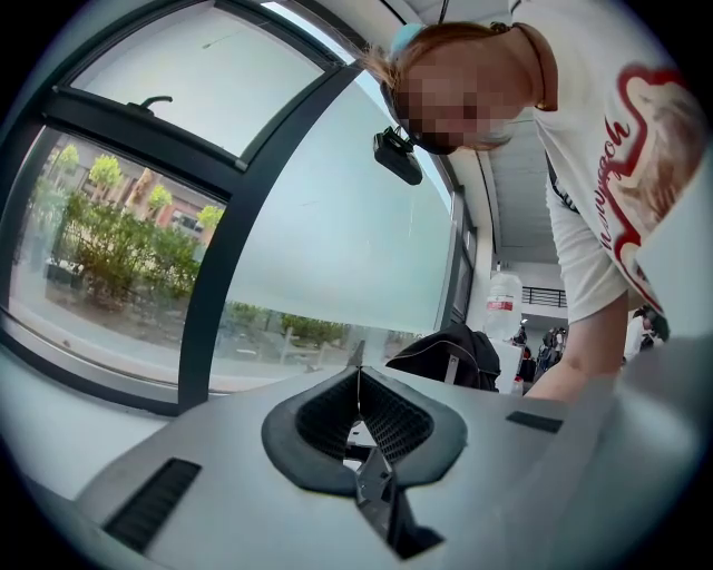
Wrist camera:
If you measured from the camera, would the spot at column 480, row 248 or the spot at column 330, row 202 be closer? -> spot at column 330, row 202
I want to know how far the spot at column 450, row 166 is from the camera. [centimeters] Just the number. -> 151.7
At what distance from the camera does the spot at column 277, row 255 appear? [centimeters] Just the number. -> 50.3
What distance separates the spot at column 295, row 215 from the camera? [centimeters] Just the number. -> 52.7
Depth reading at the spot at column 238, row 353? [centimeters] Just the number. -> 44.2
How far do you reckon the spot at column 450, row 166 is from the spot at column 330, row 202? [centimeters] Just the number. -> 177.9
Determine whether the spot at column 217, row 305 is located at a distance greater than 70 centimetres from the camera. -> Nope
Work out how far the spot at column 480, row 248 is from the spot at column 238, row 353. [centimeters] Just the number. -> 298.4
